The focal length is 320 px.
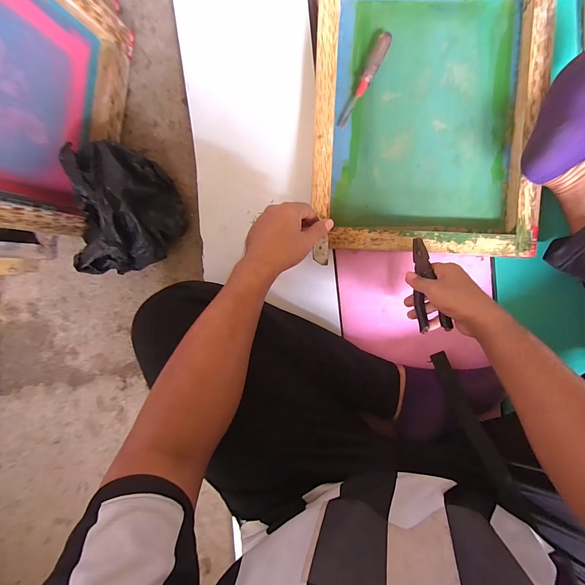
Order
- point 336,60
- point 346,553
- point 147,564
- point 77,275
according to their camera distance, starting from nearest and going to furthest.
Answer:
point 147,564 < point 346,553 < point 336,60 < point 77,275

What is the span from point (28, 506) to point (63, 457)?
118mm

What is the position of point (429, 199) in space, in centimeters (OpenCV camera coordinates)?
(24.1, -16.3, 53.8)

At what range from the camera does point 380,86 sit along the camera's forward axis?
21.04 inches

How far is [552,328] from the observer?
0.535m

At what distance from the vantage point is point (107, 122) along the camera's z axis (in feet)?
1.859

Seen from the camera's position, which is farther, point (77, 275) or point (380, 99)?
point (77, 275)

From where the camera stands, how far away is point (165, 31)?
1.878ft

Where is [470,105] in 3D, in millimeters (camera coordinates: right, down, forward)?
(301, -316, 516)

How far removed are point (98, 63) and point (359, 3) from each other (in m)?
0.443

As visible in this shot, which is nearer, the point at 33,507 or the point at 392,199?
the point at 392,199

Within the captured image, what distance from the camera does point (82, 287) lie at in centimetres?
62.9

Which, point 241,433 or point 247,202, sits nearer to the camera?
point 241,433

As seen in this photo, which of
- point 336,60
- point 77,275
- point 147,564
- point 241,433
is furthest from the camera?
point 77,275

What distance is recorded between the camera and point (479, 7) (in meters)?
0.499

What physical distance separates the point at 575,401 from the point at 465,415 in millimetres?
191

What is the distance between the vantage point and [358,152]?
54.8 cm

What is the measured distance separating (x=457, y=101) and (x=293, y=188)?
314 millimetres

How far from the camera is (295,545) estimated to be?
0.288m

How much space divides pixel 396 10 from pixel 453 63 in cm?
13.1

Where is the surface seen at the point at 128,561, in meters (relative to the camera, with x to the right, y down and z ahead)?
(-0.117, 0.194, 0.239)

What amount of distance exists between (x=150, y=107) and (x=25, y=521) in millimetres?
820

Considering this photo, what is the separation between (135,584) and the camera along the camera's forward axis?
0.753 feet
